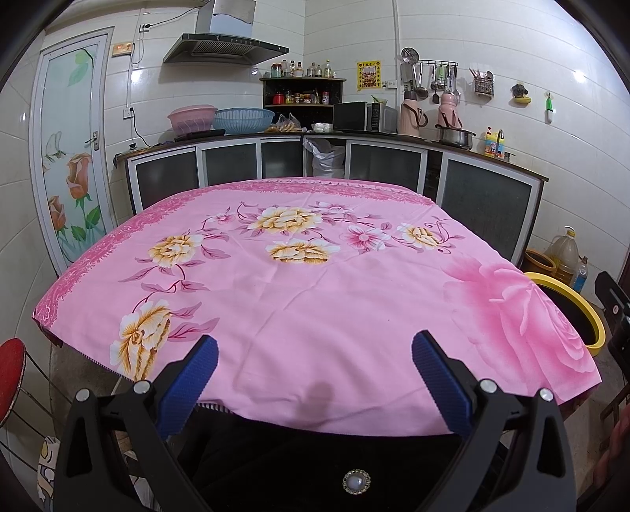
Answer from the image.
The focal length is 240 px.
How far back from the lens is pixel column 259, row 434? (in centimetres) About 13.9 centimetres from the camera.
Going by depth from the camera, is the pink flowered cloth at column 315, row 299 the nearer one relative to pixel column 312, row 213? yes
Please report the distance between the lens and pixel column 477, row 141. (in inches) The depth is 53.5 inches.
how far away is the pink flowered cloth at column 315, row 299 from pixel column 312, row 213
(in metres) Close to 0.281 metres.
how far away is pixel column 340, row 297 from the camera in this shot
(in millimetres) About 242 millimetres from the camera.
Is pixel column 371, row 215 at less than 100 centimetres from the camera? yes
